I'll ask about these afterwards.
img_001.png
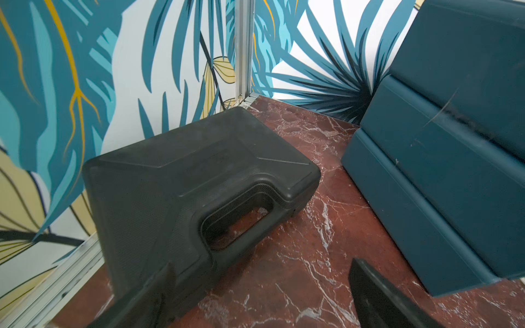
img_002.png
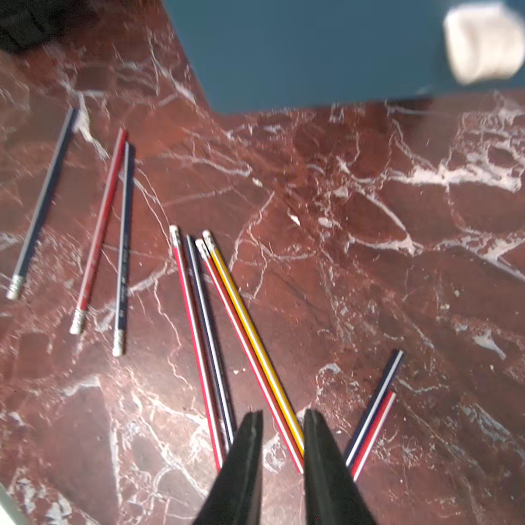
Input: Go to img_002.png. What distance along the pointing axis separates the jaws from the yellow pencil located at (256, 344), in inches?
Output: 4.8
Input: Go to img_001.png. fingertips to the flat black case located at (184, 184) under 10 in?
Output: yes
